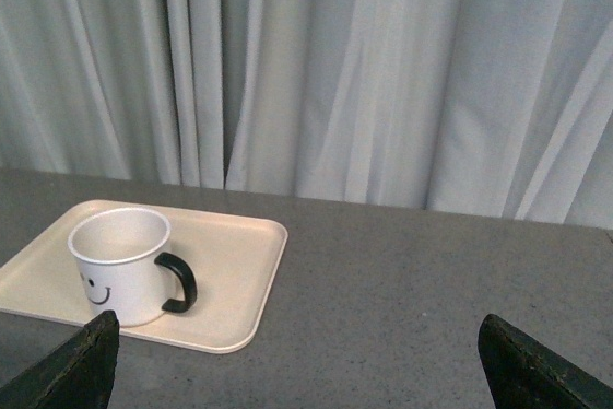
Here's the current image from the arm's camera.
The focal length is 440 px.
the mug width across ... 3.4 inches.
